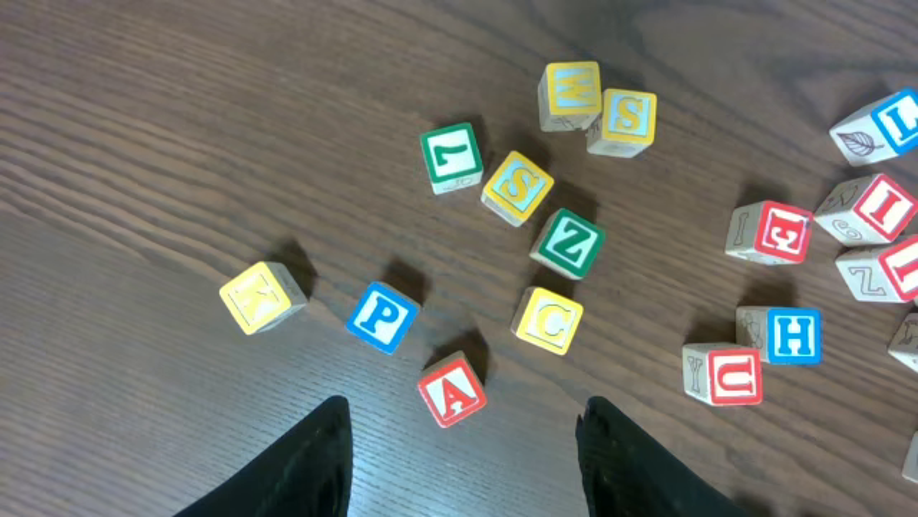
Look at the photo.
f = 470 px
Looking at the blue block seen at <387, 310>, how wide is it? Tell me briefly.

Somewhere near 1.2 inches.

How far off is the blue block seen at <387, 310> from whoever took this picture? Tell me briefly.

About 10.1 inches.

